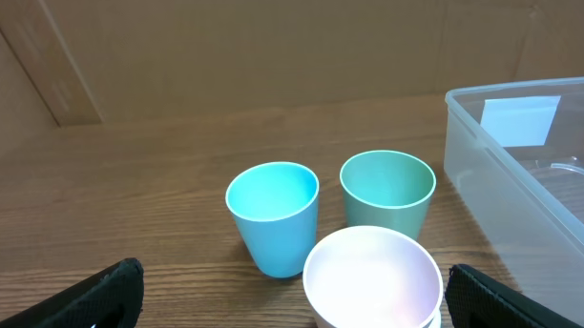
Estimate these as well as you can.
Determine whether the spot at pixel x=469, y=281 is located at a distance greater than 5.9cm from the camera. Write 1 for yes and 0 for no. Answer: 1
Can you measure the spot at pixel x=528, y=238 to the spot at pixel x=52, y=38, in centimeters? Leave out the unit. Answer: 73.4
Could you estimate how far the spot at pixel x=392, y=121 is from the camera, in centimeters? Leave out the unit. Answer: 50.4
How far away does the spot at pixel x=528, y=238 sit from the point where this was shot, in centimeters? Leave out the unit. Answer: 22.9
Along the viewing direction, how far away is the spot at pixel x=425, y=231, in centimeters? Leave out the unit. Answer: 30.3
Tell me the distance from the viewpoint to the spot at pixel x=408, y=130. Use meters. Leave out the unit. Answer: 0.474
